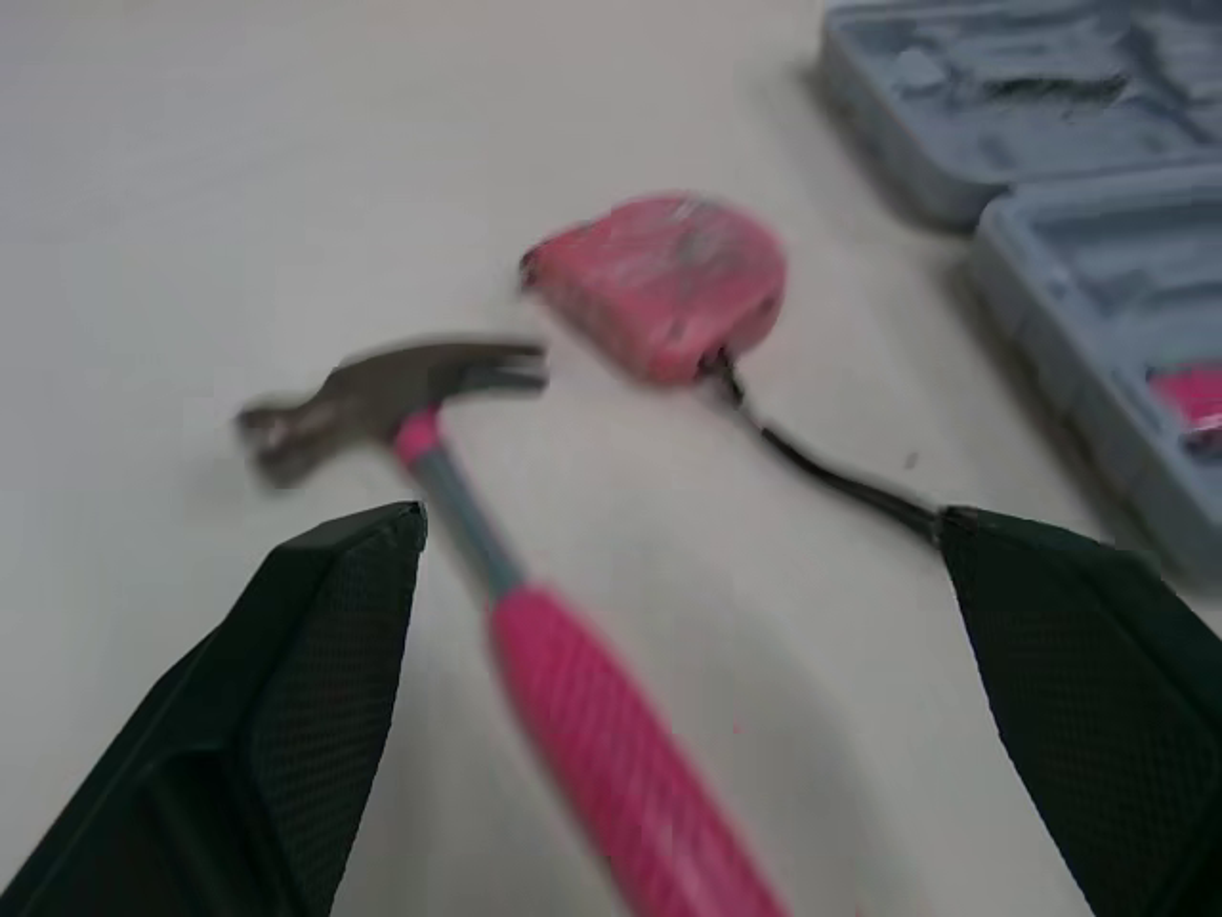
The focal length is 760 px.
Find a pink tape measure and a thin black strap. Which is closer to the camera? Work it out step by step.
Pink tape measure: pixel (673, 281), depth: about 18.6 cm
Thin black strap: pixel (884, 501), depth: about 16.2 cm
Comparison: 16.2 < 18.6
Closer: thin black strap
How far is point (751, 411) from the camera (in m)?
0.178
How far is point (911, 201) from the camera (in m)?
0.234
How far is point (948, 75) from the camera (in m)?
0.274
